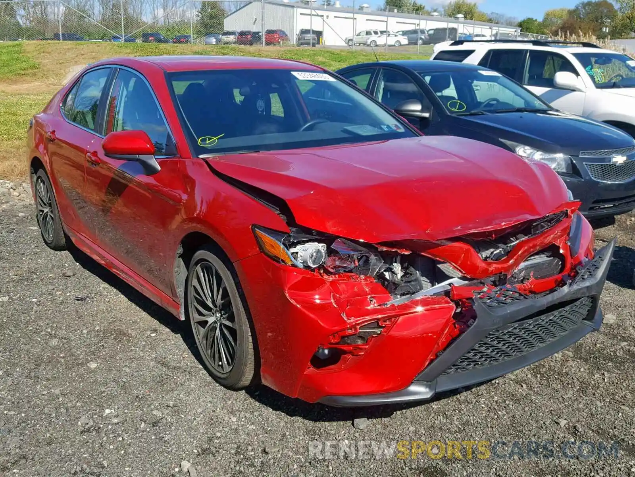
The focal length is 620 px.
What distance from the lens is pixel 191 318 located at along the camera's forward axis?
353 centimetres

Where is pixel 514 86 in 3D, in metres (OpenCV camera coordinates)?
(2.39, -1.85, 7.53)

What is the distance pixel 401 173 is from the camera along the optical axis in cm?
316

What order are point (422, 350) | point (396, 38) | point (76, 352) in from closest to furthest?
point (422, 350)
point (76, 352)
point (396, 38)

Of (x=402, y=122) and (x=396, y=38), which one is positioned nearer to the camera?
(x=402, y=122)

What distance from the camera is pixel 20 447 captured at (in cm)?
291

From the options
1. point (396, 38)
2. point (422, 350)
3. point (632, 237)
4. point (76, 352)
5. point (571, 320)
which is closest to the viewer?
point (422, 350)

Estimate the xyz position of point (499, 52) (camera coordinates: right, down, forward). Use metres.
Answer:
(2.89, -2.94, 9.83)

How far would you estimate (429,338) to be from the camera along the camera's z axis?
2.63 meters

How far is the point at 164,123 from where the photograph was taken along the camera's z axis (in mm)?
3678

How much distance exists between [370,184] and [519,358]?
3.62ft

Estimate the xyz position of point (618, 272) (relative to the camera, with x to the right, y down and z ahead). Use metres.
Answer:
(2.53, 0.28, 5.20)

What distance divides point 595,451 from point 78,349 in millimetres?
2969

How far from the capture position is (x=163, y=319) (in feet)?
14.1

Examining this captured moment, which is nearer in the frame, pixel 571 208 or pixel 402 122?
pixel 571 208

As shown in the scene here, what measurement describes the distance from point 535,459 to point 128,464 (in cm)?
185

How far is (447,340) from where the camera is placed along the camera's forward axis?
2.71 m

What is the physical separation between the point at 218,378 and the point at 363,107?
86.1 inches

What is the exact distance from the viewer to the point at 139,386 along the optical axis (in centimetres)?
343

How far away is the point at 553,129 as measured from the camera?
6.20 meters

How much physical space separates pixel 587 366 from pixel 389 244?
1697mm

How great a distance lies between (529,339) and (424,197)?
2.77 ft

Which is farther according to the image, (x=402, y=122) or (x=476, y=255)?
(x=402, y=122)
